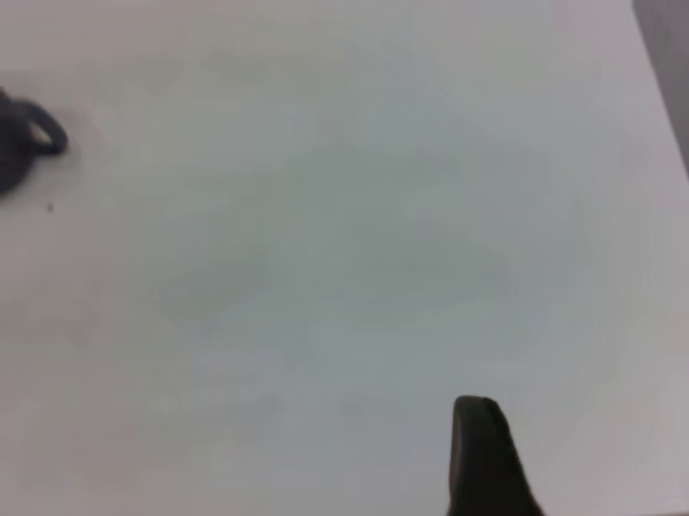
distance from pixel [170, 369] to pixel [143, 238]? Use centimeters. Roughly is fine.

11

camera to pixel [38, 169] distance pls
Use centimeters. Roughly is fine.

55

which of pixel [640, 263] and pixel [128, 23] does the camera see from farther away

pixel [128, 23]

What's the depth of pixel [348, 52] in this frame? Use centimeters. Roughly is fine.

60

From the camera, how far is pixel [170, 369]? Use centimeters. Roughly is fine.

48

